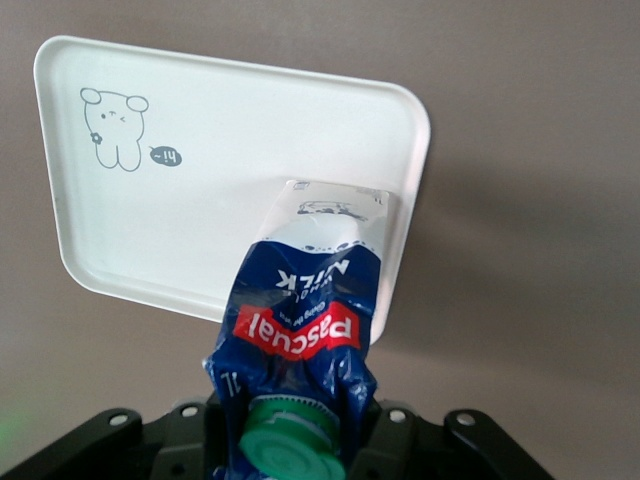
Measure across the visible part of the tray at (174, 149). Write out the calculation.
Actual span ≈ 22.6 cm
Edge pixels: (200, 316), (237, 62)
Apparent span = √((237 - 200)² + (316 - 62)²) = 257 px
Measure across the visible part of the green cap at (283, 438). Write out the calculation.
Actual span ≈ 2.9 cm
Edge pixels: (241, 438), (337, 438)
Apparent span = 337 - 241 = 96 px
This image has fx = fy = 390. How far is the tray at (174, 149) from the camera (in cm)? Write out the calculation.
Depth = focal length × actual span / apparent span = 390 × 22.6 / 257 = 34.3 cm
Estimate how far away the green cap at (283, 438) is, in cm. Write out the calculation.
Depth = focal length × actual span / apparent span = 390 × 2.9 / 96 = 11.8 cm
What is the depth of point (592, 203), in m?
0.271
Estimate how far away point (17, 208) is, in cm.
37.1
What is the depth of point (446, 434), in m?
0.104
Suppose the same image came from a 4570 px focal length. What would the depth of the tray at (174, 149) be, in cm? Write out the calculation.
Depth = focal length × actual span / apparent span = 4570 × 22.6 / 257 = 401.9 cm
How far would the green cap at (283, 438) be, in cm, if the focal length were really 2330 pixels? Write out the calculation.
Depth = focal length × actual span / apparent span = 2330 × 2.9 / 96 = 70.4 cm
